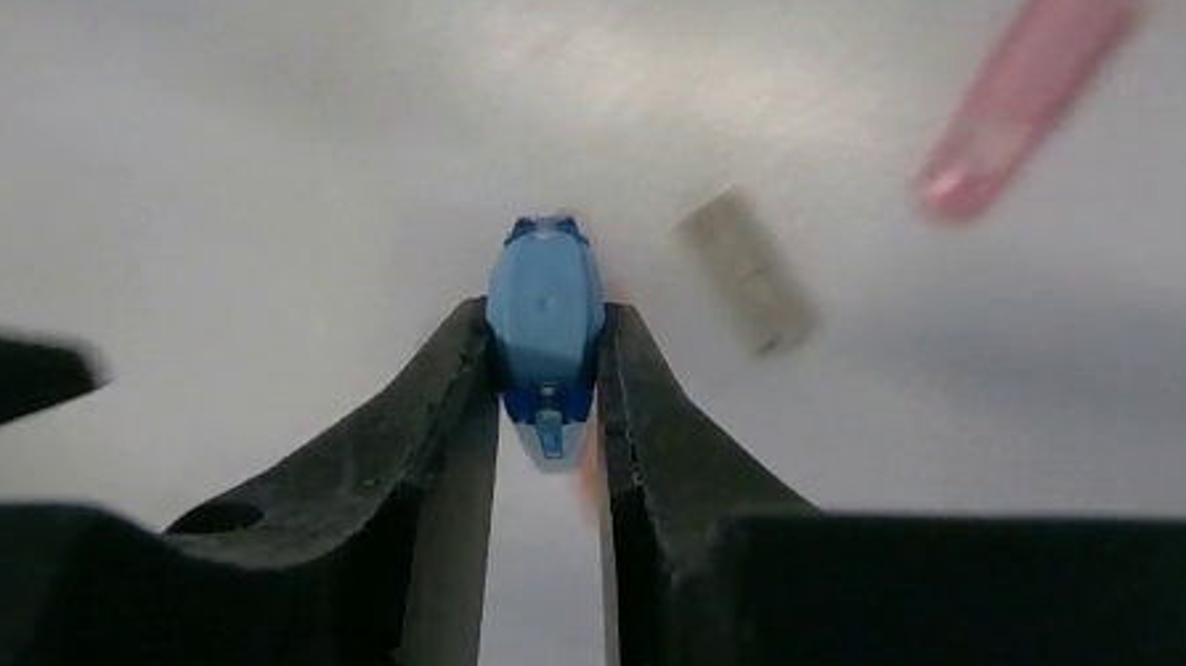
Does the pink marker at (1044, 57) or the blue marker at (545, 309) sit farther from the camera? the pink marker
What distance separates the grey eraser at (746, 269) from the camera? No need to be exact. 35 cm
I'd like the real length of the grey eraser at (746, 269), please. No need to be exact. 5 cm
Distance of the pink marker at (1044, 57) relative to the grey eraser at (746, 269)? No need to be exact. 11 cm
